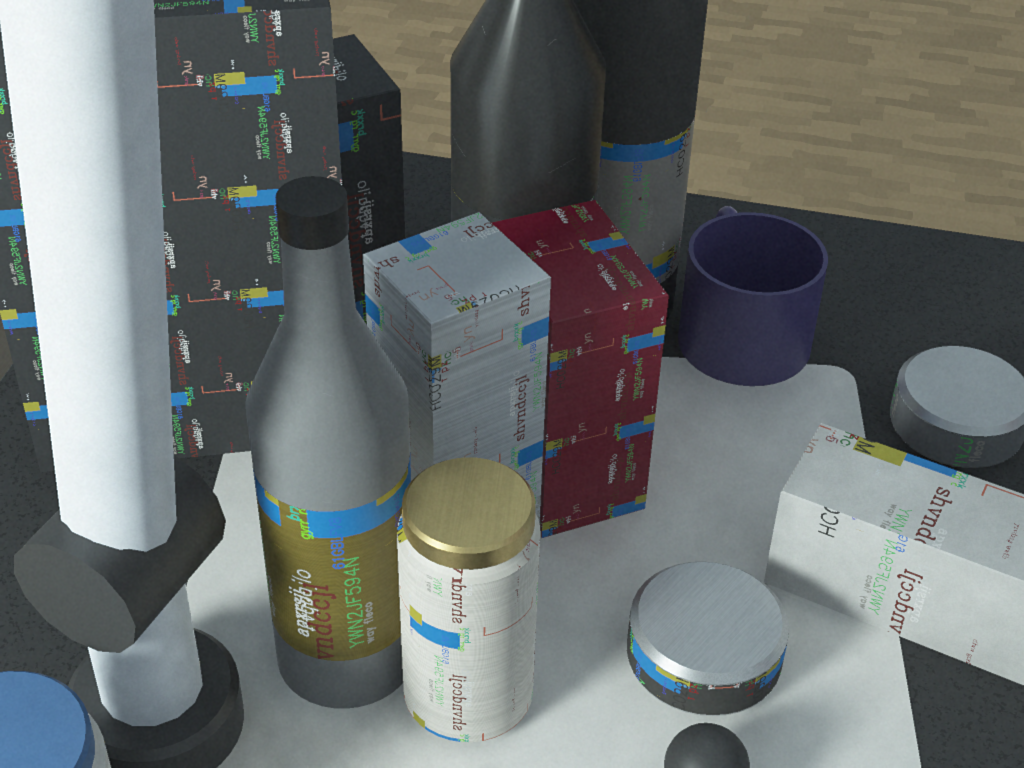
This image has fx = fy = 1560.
Could you work out the distance between the box near x=594, y=364 and the mug near x=746, y=320 in mm? Return JSON.
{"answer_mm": 184}
Quick one: depth of the mug near x=746, y=320 in mm? Return JSON.
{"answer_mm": 990}
Find the distance between the surface at x=880, y=291 and the camera. (Unit: mm) Return JSON.
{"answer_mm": 1106}
